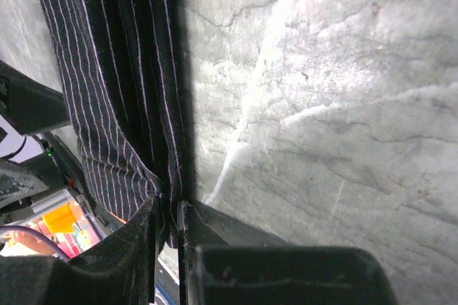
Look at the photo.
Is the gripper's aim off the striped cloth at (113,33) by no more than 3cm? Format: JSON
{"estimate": false}
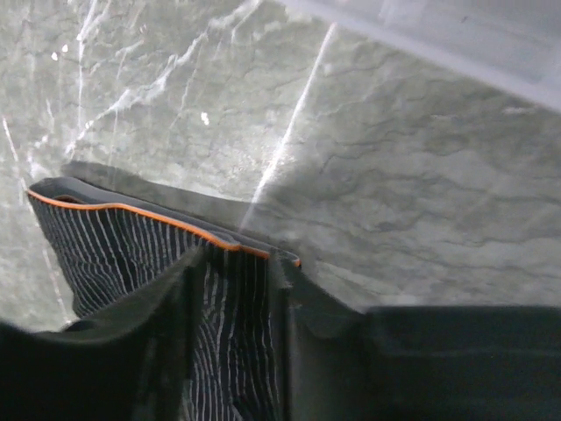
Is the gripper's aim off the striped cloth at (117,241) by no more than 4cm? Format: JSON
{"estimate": false}
